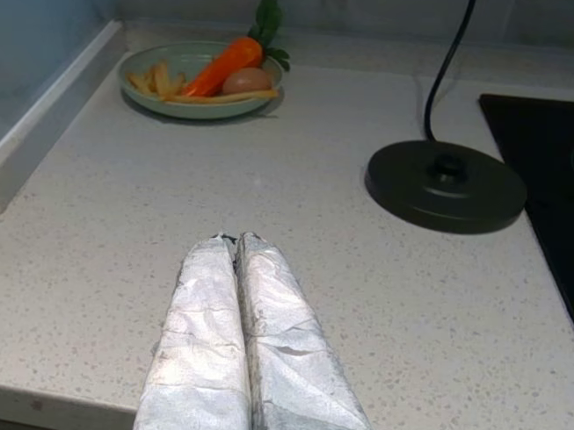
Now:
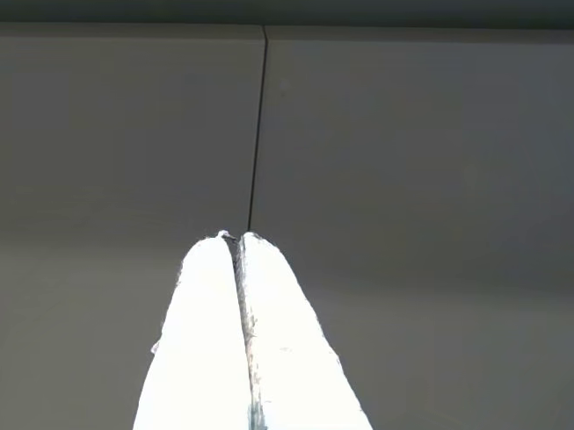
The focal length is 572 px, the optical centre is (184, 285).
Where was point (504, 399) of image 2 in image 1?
out of view
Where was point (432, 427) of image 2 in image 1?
out of view
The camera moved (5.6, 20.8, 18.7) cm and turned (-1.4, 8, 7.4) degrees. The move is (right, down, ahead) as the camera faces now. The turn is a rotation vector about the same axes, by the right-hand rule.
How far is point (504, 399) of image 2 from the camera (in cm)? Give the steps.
Match in image 1: out of view, so can't triangulate
Depth ≈ 37.8 cm
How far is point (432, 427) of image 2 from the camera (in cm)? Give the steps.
Match in image 1: out of view, so can't triangulate
Depth ≈ 40.1 cm
